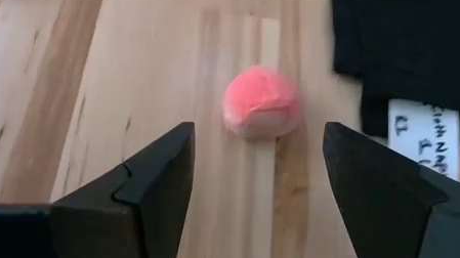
Which of the worktop at pixel [142, 17] or the small pink berry at pixel [261, 102] would a right-to-left scan of the image pass over first?
A. the worktop
B. the small pink berry
=> B
Suppose the camera were aimed squarely at the worktop at pixel [142, 17]. Which way, left or right, should it pan to center the small pink berry at pixel [261, 102]?
A. right
B. left
=> A
Going from the bottom of the image toward the top, which do you get to later: the small pink berry at pixel [261, 102] or the worktop at pixel [142, 17]?
A. the small pink berry
B. the worktop
=> B
